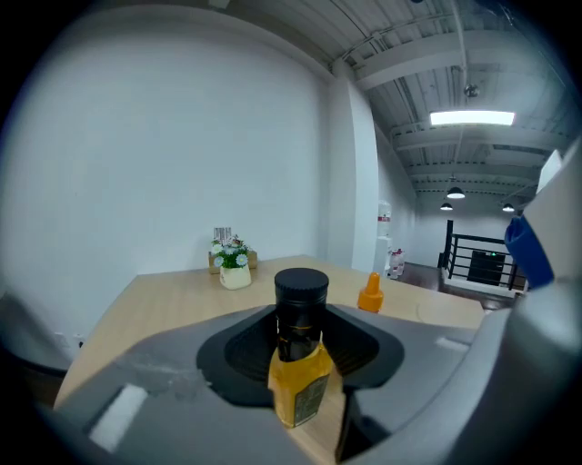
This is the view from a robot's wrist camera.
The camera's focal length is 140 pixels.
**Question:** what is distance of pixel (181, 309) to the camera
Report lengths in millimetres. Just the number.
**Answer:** 287

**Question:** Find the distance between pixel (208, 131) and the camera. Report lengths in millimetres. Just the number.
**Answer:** 540

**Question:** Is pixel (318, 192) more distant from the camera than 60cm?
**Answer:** yes

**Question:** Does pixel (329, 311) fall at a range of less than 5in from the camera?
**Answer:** yes

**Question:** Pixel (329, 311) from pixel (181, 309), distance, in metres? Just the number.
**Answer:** 0.415

